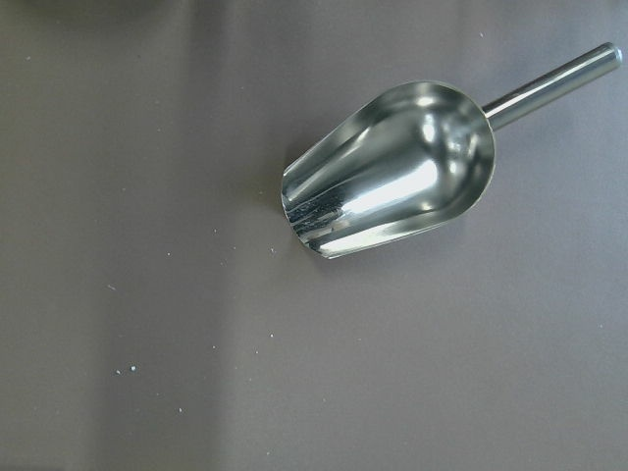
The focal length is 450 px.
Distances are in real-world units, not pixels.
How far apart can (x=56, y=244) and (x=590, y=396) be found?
1.367ft

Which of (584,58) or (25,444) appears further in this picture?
(25,444)

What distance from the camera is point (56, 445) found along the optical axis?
0.327 meters

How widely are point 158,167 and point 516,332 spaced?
29.5 cm

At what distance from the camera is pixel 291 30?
335 millimetres

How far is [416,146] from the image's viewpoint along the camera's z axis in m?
0.317

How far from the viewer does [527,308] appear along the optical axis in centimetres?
34.6

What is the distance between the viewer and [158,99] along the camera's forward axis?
1.083ft

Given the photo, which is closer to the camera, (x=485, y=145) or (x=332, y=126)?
(x=485, y=145)

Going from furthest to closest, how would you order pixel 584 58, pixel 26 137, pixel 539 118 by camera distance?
pixel 539 118, pixel 26 137, pixel 584 58

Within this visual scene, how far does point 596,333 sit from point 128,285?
35.5 centimetres

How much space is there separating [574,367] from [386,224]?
0.615 ft

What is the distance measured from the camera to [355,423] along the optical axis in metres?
0.339

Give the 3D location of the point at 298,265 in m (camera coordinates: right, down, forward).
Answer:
(-0.012, 0.023, 0.336)

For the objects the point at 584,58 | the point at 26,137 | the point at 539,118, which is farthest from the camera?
the point at 539,118

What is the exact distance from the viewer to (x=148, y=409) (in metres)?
0.331

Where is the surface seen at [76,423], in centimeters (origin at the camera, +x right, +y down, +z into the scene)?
(-17.3, 13.7, 32.8)

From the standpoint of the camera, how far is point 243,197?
33.4 centimetres

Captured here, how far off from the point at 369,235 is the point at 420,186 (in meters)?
0.049

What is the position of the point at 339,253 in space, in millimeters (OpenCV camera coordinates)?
(17, 14, 327)

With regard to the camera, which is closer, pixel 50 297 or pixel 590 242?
pixel 50 297

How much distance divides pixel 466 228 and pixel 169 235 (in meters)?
0.221

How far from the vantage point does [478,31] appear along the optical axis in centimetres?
34.3
